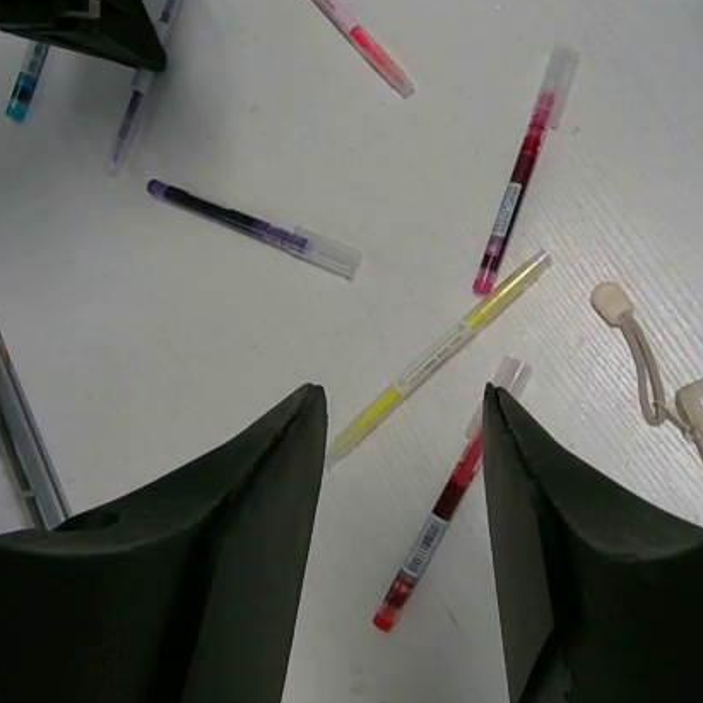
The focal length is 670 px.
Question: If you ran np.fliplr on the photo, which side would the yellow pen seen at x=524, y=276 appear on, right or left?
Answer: left

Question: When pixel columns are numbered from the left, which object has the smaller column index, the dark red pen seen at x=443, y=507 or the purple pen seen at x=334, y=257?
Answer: the purple pen

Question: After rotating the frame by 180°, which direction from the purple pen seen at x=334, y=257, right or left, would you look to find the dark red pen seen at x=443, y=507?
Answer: left

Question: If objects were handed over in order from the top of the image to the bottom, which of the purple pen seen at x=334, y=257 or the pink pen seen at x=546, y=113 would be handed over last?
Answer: the purple pen

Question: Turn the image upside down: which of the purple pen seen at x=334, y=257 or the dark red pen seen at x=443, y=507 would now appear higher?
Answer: the dark red pen

